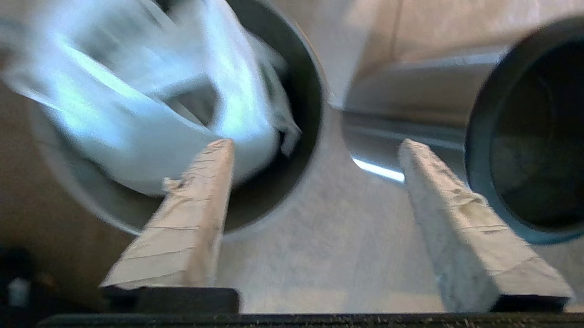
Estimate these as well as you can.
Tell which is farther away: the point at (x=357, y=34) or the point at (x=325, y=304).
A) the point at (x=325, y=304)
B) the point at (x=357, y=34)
A)
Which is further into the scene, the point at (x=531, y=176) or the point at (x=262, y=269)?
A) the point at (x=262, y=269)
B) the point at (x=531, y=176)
A)
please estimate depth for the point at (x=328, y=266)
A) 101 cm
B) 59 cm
B)
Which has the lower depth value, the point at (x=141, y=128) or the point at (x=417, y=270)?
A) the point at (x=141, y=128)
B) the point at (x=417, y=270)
A)
